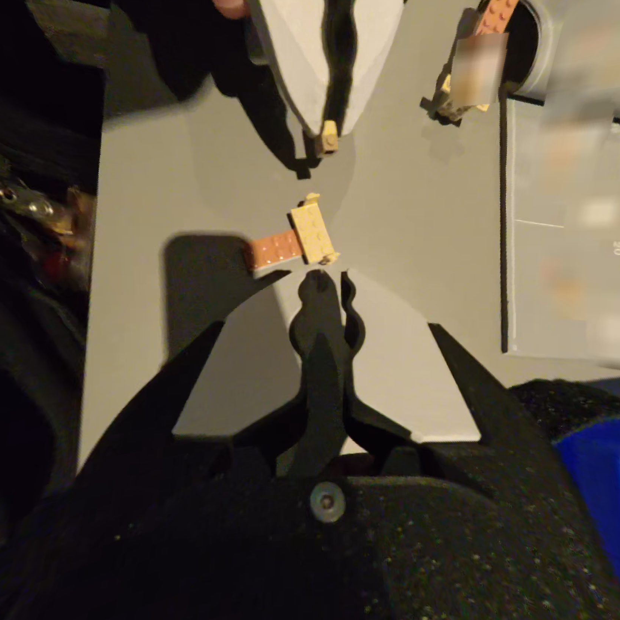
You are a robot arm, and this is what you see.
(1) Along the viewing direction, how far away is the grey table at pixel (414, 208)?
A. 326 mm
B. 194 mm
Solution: B. 194 mm
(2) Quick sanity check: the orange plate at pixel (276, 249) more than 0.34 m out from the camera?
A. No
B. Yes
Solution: A. No
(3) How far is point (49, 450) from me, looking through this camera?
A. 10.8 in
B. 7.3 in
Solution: B. 7.3 in
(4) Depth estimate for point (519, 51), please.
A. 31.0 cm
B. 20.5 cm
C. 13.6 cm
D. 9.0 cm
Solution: B. 20.5 cm
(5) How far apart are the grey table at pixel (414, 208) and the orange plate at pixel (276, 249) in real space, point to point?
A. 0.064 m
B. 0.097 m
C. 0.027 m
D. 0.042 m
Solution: B. 0.097 m
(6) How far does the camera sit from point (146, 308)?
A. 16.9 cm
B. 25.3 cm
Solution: A. 16.9 cm
